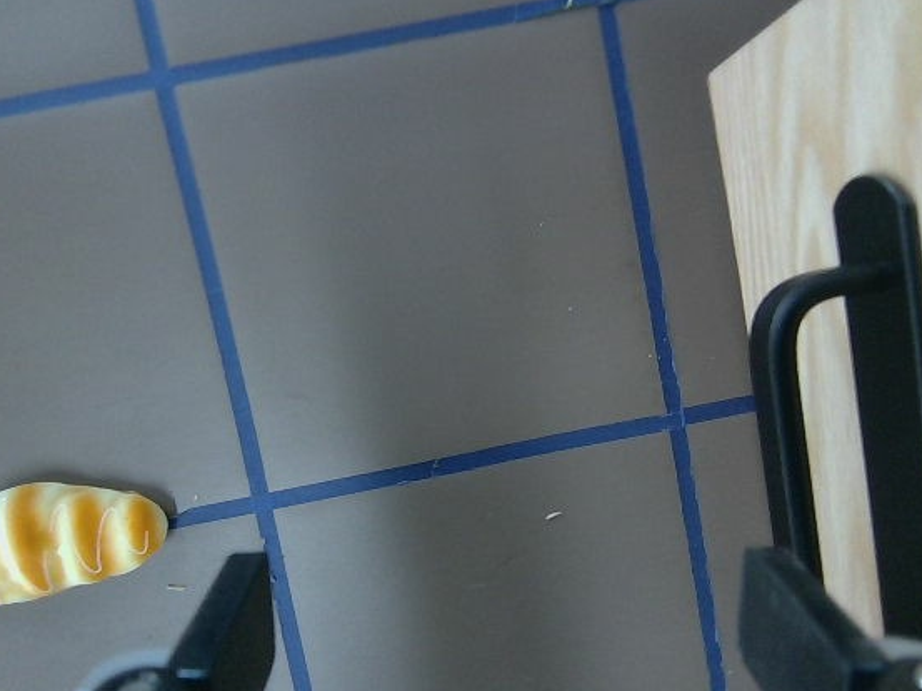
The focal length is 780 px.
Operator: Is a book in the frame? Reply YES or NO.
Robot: NO.
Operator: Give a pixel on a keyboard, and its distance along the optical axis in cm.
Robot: The camera can't see the keyboard from here.
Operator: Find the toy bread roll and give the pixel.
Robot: (x=35, y=543)
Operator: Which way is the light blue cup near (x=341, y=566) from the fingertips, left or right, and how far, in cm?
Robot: I can't tell, because I don't see any light blue cup.
